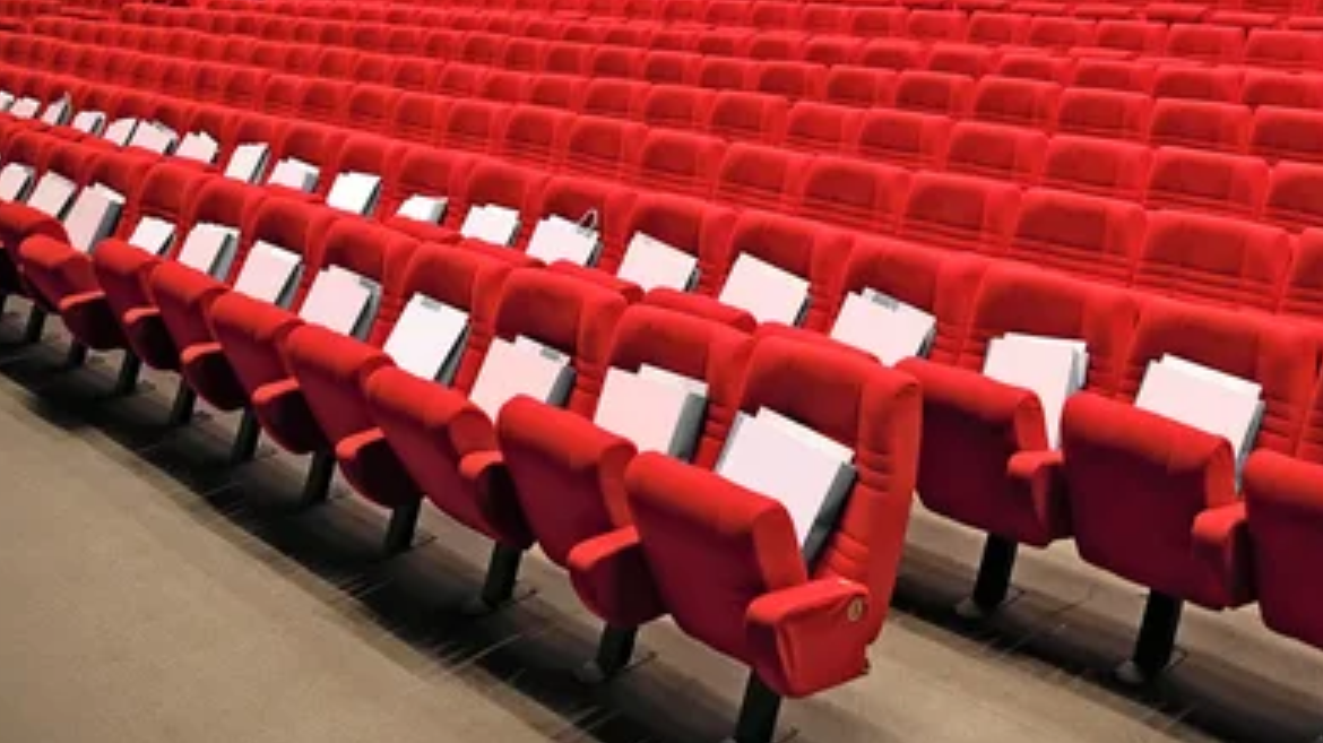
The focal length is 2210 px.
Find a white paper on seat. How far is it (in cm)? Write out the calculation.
Position in the image: (792, 473)
Edges: (734, 418), (839, 513)
Apparent size = √((839 − 734)² + (513 − 418)²) = 142 px
Real size ≈ 29.5 cm
Distance from the camera = focal length × real size ÷ apparent size = 2210 × 29.5 ÷ 142 = 459.1 cm
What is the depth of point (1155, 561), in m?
4.70
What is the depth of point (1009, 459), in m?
4.91
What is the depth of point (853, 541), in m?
4.51
